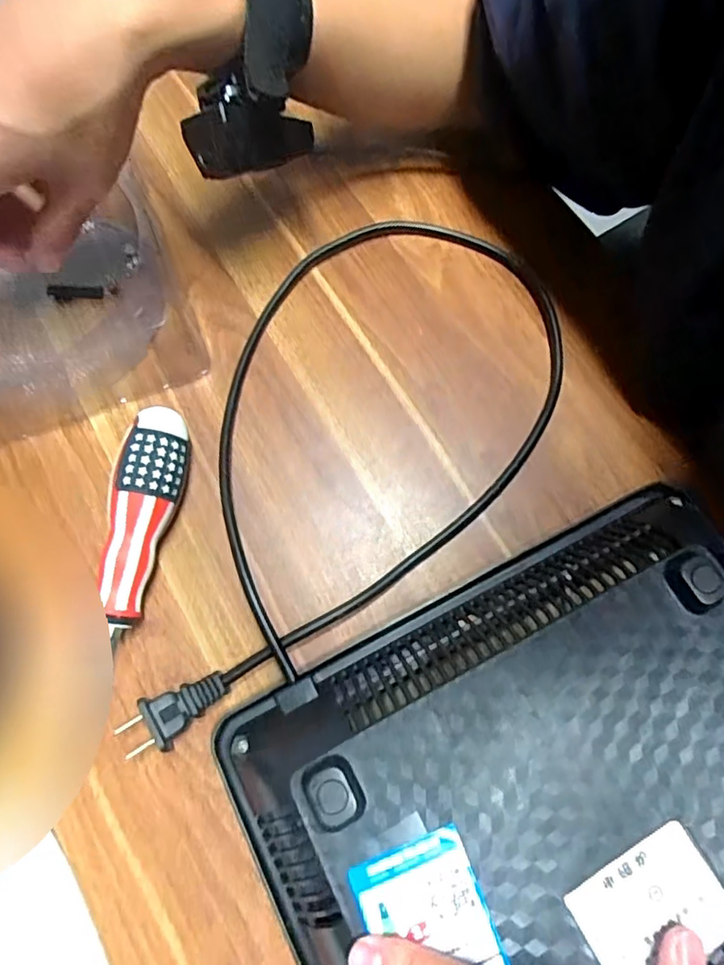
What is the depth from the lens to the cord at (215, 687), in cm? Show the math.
Opposite edges: (551, 297), (116, 732)
Actual span parallel to the image plane ≈ 35.1 cm
Apparent span = sqrt((551 - 116)^2 + (732 - 297)^2) = 615 px
Focal length ≈ 580 px
Distance from the camera = focal length * actual span / apparent span = 580 * 35.1 / 615 = 33.1 cm
